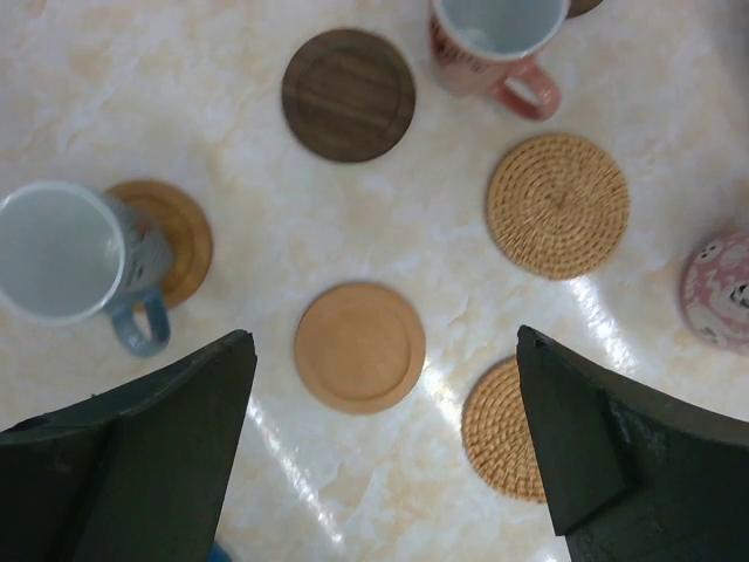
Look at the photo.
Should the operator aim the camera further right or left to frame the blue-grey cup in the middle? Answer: Left.
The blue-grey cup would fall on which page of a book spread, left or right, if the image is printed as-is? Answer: Left.
